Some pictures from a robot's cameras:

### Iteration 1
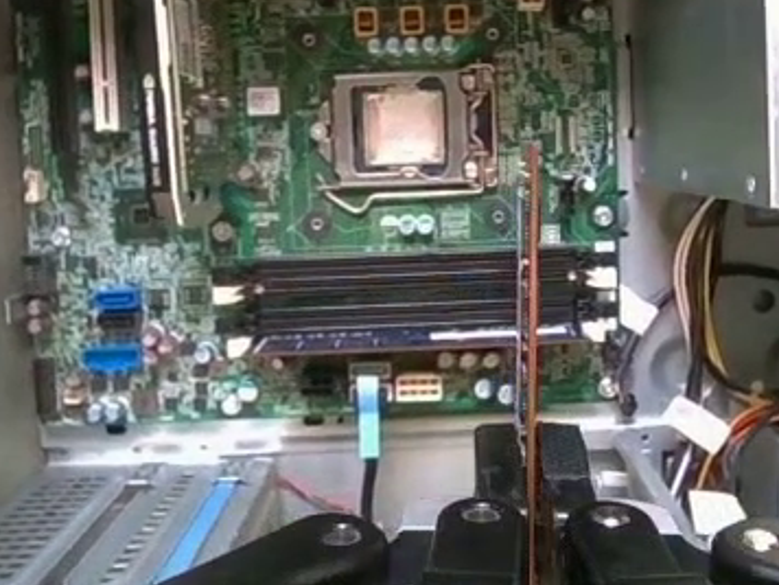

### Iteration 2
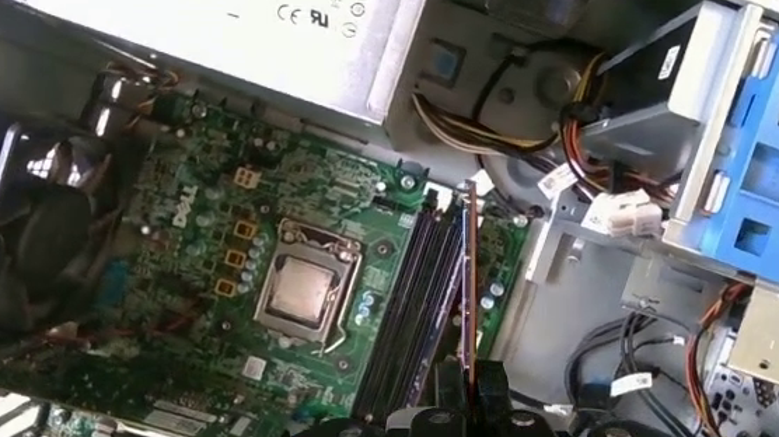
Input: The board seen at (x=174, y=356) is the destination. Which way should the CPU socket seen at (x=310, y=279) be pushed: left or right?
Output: Left
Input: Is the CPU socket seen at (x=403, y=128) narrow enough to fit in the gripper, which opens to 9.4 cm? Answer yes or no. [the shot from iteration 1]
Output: Yes
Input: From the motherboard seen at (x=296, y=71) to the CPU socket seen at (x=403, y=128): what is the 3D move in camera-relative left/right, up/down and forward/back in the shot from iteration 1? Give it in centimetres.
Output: Right: 4.4 cm / down: 2.4 cm / back: 0.3 cm
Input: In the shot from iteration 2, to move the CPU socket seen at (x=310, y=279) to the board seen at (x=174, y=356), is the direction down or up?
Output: Down
